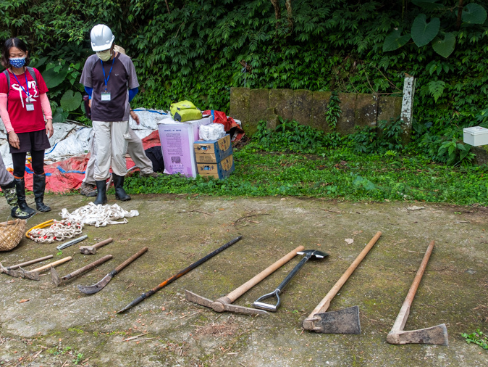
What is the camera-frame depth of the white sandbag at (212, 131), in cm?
580.5
